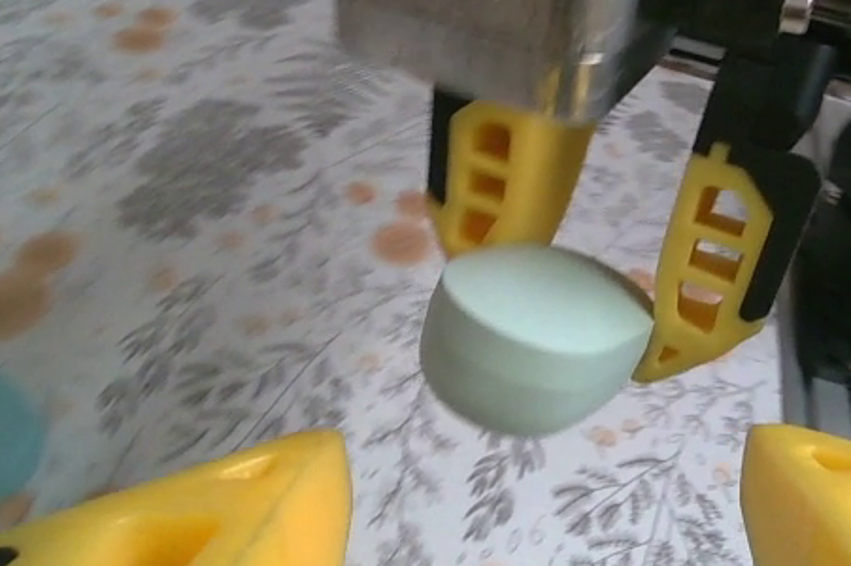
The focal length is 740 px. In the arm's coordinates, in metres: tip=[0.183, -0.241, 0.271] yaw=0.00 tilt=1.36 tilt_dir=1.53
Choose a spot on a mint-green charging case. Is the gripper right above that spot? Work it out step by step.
Mint-green charging case: at (531, 338)
Going straight down, the gripper lands: below the picture
Error right in the picture: about 0.001 m
Error up in the picture: about 0.039 m
Picture right, in the arm's axes = (cos(yaw), sin(yaw)) = (cos(0.00), sin(0.00)) = (1.000, 0.000)
Picture up, in the arm's axes = (-sin(yaw), cos(yaw)) = (0.000, 1.000)
Move = error right * picture right + error up * picture up = 0.001 * (1.000, 0.000) + 0.039 * (0.000, 1.000) = (0.001, 0.039) m
Target = tip + move = (0.183, -0.241) + (0.001, 0.039) = (0.184, -0.202) m
Length of the move = sqrt(0.001^2 + 0.039^2) = 0.039 m
Lined up (within 0.02 m)? 0.039 >= 0.02, so no
